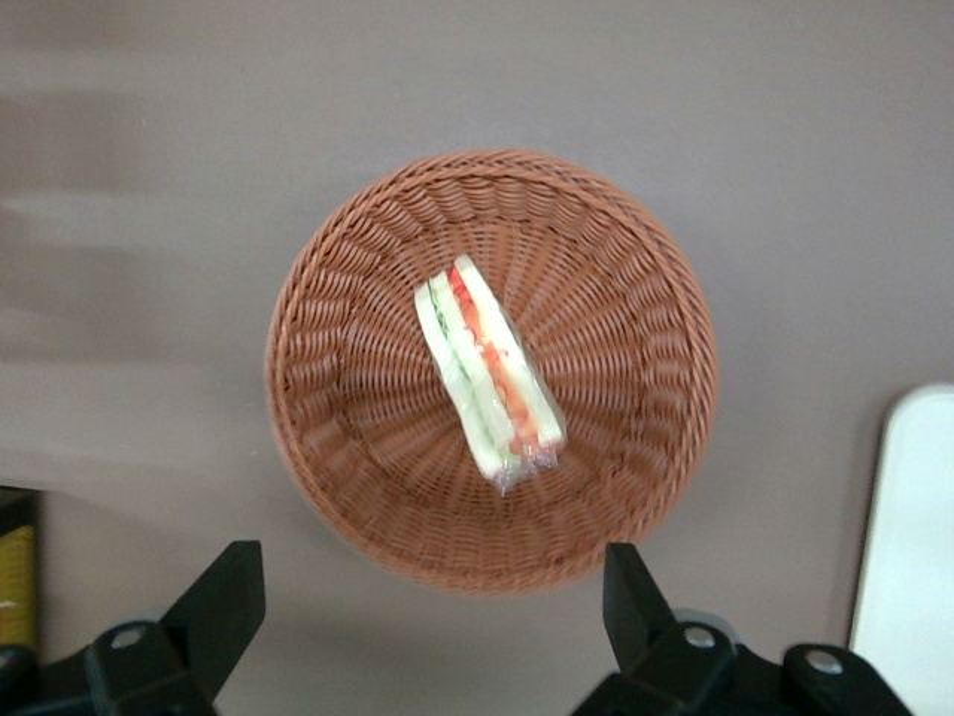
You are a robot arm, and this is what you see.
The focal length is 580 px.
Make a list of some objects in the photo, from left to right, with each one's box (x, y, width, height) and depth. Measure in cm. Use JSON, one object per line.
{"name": "brown wicker basket", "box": [265, 151, 452, 441], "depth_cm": 40.5}
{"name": "wrapped sandwich", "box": [414, 257, 151, 235], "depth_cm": 30.9}
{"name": "white rectangular tray", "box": [851, 385, 103, 331], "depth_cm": 44.0}

